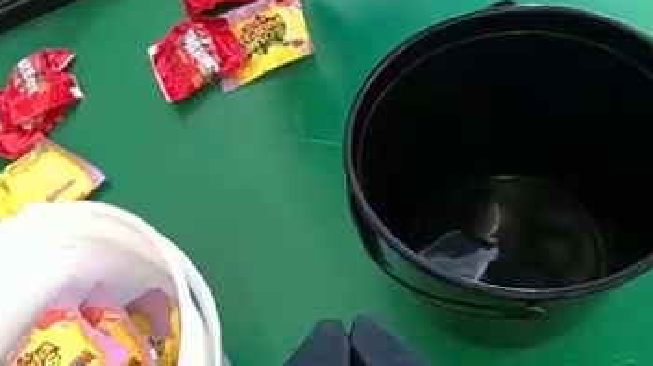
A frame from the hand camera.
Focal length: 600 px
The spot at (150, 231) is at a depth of 26.2 centimeters.
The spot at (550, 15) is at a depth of 28.8 centimeters.
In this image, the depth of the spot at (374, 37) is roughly 46.3 centimeters.
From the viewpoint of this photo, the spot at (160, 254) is 26.6 centimeters away.
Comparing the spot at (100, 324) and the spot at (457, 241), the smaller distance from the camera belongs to the spot at (100, 324).
